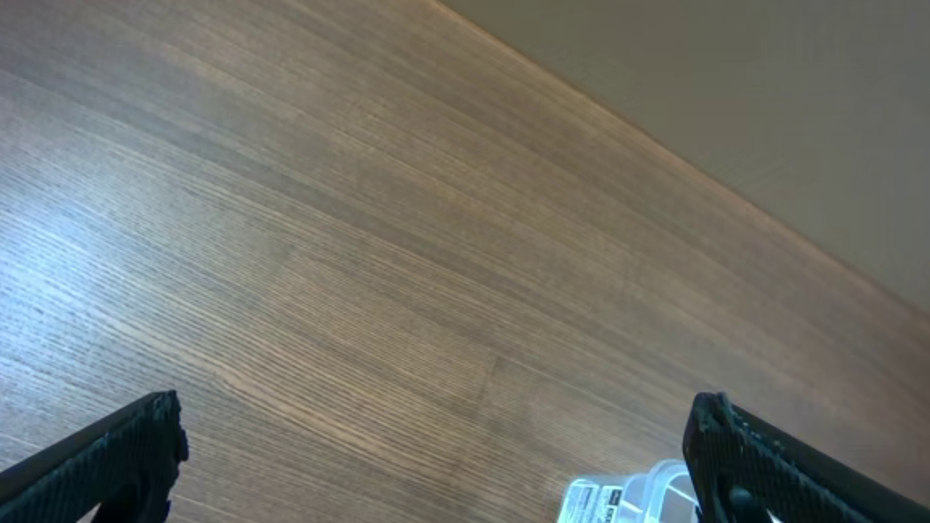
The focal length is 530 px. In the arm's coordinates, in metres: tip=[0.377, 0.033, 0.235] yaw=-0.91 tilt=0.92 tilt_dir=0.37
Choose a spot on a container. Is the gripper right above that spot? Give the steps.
Container: at (649, 497)
Where the gripper would land: (282, 446)
Gap right in the image ≈ 0.182 m
Gap up in the image ≈ -0.025 m
Image right, in the arm's axes = (cos(yaw), sin(yaw)) = (cos(-0.91), sin(-0.91)) = (0.614, -0.790)
Image up, in the arm's axes = (-sin(yaw), cos(yaw)) = (0.790, 0.614)
Move = gap right × image right + gap up × image up = 0.182 × (0.614, -0.790) + (-0.025) × (0.790, 0.614) = (0.092, -0.159) m
Goal = tip + move = (0.377, 0.033) + (0.092, -0.159) = (0.469, -0.126) m
Distance to move = √(0.092² + (-0.159)²) = 0.184 m
Lined up (within 0.02 m)? 0.184 ≥ 0.02, so no
